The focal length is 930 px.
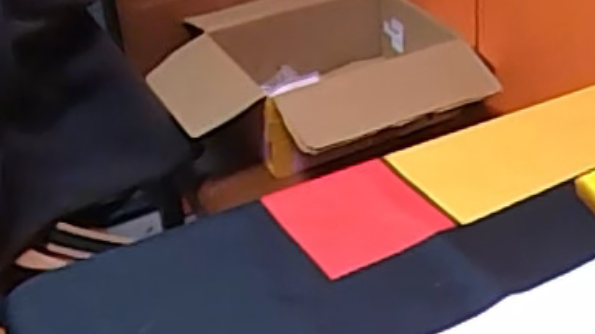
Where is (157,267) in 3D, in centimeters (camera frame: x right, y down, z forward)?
(-8.0, 5.8, 55.3)

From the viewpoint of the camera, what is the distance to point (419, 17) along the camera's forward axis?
1.348 meters

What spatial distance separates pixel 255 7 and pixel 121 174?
36.9 centimetres

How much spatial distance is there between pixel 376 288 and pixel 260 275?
0.067 meters

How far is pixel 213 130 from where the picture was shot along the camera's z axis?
3.780 feet

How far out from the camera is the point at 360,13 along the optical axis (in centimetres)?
134.2

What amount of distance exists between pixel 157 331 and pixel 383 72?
2.213 ft

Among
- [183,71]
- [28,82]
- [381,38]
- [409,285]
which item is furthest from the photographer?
[381,38]

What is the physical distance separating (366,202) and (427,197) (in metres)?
0.038

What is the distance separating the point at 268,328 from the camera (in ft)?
1.641

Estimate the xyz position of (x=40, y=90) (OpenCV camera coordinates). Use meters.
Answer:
(-0.288, -0.086, 1.073)

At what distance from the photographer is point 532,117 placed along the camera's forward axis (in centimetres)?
64.0

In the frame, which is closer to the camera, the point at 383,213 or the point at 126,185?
the point at 383,213

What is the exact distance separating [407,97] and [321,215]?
0.525 meters

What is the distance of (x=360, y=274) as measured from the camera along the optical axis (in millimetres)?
524

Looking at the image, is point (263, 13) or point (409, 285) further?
point (263, 13)

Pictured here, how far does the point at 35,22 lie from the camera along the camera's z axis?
1.038 metres

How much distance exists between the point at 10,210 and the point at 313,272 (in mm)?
655

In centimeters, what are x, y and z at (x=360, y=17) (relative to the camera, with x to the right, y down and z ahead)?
(9.2, -21.9, 134.8)

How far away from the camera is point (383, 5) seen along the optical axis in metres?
1.347

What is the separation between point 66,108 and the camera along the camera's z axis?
1.083 meters

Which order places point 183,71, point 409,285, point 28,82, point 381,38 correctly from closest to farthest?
point 409,285
point 28,82
point 183,71
point 381,38

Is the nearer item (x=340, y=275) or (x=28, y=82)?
(x=340, y=275)
